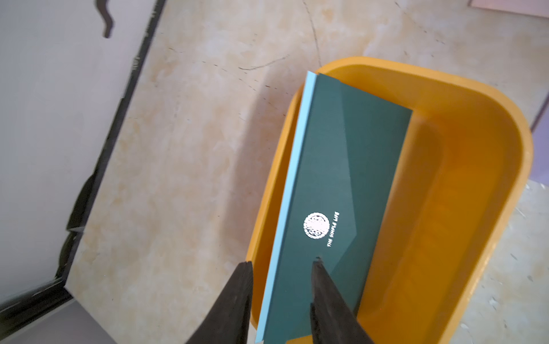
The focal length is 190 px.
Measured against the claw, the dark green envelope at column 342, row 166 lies right.
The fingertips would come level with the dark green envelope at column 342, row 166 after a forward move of 7.5 cm.
